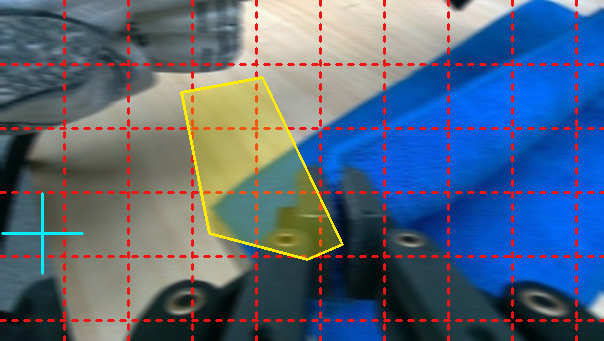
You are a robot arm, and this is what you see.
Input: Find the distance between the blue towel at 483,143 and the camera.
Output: 13.4 centimetres
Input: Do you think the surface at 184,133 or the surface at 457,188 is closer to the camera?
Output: the surface at 457,188
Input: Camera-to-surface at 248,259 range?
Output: 15.6 centimetres
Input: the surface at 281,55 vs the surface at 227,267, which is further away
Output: the surface at 281,55
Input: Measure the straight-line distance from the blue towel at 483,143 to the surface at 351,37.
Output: 17.6 centimetres
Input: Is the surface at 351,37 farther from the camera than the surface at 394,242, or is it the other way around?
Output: the surface at 351,37
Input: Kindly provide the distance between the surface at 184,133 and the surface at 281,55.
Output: 10.6 centimetres
